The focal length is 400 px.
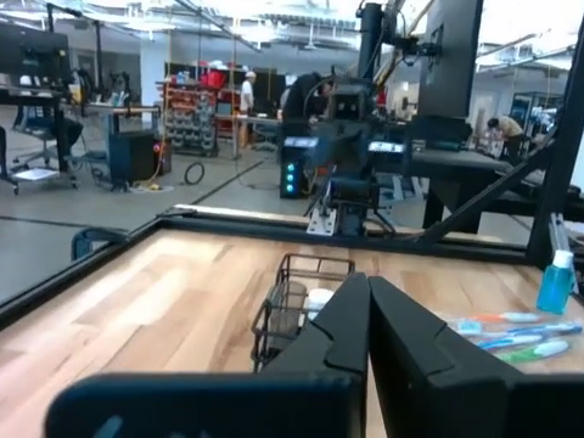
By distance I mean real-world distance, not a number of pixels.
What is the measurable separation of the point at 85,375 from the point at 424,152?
1034mm

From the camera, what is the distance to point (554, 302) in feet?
1.763

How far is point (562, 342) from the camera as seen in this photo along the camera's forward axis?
17.98 inches

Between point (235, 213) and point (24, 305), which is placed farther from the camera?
point (235, 213)

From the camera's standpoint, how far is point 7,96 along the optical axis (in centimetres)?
338.9

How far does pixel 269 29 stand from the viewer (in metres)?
4.150

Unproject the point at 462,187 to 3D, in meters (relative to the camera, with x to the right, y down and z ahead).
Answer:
(0.473, -0.086, 1.049)

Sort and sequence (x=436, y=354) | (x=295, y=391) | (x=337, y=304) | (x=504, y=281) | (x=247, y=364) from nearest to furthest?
1. (x=295, y=391)
2. (x=436, y=354)
3. (x=337, y=304)
4. (x=247, y=364)
5. (x=504, y=281)

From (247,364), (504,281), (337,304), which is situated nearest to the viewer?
(337,304)

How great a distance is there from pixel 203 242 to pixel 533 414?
704 millimetres

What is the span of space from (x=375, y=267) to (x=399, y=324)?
0.605m

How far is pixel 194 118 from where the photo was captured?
4223mm

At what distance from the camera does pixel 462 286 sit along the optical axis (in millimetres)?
609

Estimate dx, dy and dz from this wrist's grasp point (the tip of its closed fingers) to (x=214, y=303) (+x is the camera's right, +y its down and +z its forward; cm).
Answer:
(-11.9, 8.9, 41.1)

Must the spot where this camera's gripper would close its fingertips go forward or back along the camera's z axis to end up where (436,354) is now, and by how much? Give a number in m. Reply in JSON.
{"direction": "back", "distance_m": 0.047}

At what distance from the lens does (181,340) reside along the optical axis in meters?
0.443

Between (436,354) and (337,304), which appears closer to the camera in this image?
(436,354)

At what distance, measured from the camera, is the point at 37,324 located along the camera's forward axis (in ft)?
1.486

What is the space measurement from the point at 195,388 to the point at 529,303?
65.5 cm

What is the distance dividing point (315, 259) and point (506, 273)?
344 millimetres

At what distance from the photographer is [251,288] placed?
561 millimetres

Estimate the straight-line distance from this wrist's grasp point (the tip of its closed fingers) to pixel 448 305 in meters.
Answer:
0.493

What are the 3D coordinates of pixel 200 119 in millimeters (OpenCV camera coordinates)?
(-945, -1032, 4226)

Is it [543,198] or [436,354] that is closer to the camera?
[436,354]

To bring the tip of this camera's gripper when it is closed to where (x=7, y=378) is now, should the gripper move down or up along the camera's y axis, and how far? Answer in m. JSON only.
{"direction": "down", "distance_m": 0.123}

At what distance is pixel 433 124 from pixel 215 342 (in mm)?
1092

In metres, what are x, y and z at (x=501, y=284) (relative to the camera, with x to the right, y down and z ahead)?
(0.350, 0.109, 0.623)
